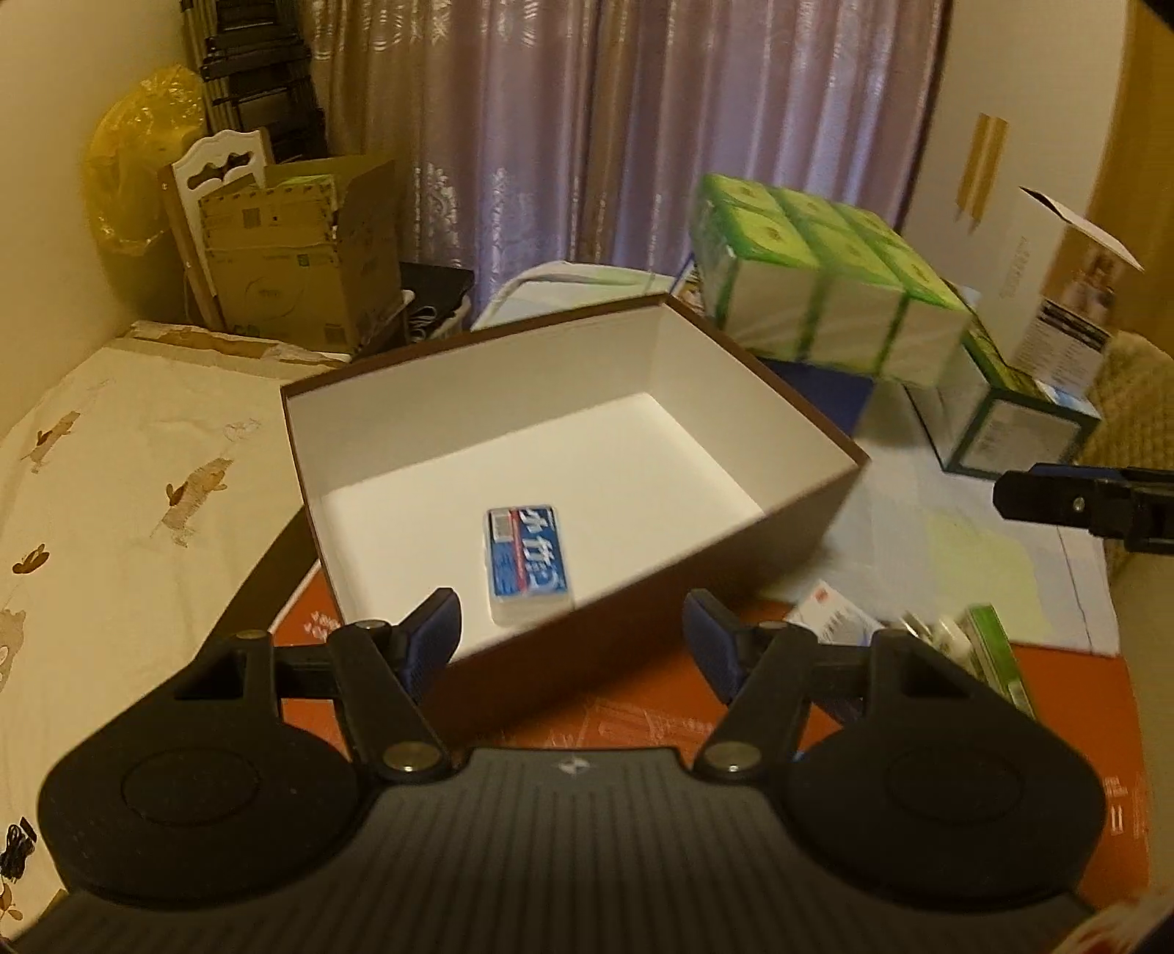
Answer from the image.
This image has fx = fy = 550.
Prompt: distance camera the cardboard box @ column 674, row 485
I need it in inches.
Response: I'd say 18.6 in.

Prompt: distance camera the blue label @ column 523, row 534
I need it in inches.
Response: I'd say 15.2 in.

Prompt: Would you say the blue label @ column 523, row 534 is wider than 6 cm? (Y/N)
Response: N

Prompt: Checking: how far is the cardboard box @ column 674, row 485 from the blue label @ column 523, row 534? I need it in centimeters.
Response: Around 15.5 cm.

